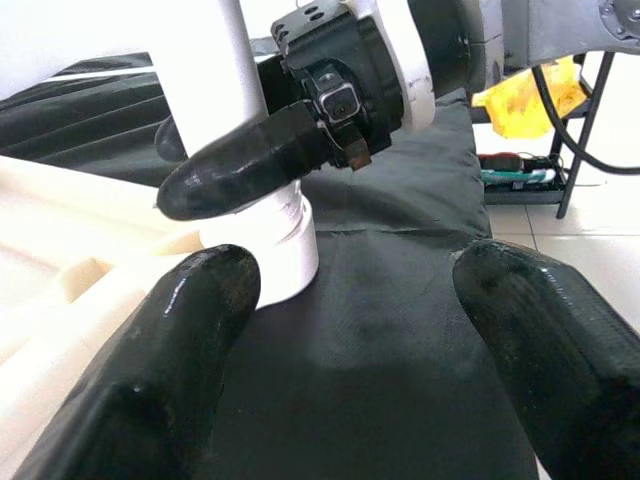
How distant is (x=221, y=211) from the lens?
0.492ft

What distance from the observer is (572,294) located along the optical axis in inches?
2.61

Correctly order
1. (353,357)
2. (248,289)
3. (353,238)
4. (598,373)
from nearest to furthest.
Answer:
(598,373) < (248,289) < (353,357) < (353,238)

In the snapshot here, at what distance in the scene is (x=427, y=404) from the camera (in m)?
0.164

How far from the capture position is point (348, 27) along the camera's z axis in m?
0.134

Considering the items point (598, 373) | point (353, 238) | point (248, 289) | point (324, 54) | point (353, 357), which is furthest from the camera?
point (353, 238)

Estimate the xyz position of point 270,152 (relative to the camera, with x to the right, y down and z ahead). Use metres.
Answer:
(-0.018, -0.029, 0.140)

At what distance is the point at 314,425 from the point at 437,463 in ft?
0.159

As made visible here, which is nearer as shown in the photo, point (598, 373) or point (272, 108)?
point (598, 373)

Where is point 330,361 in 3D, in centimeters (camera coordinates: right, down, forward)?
(0.3, 5.6, 18.6)

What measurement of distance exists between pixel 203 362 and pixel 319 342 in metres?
0.131

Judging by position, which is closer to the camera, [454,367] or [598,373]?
[598,373]

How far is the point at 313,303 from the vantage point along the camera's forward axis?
0.216 m

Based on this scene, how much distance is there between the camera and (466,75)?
155 mm

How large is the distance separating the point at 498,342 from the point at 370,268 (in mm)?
147

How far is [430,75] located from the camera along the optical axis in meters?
0.148

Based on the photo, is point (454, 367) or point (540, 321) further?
point (454, 367)

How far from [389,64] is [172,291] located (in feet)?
0.350

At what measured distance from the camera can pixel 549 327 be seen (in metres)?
0.066

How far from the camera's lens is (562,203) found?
96.0 cm

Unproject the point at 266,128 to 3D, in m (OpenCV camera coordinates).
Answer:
(-0.020, -0.038, 0.141)

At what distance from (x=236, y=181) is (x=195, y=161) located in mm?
17

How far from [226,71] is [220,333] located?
10.2cm
